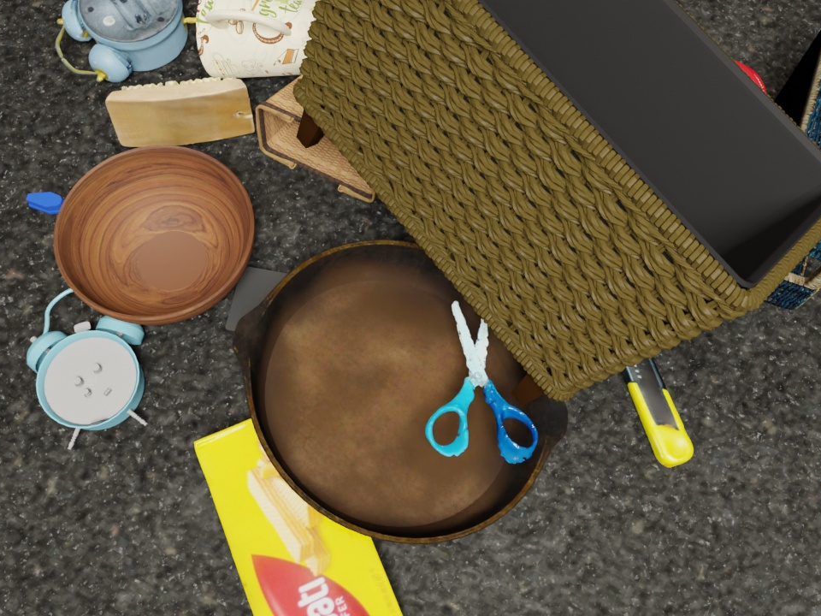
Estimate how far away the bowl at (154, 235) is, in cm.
61.7
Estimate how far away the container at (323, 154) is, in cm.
66.8
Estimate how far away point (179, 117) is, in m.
0.657
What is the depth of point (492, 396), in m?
0.559
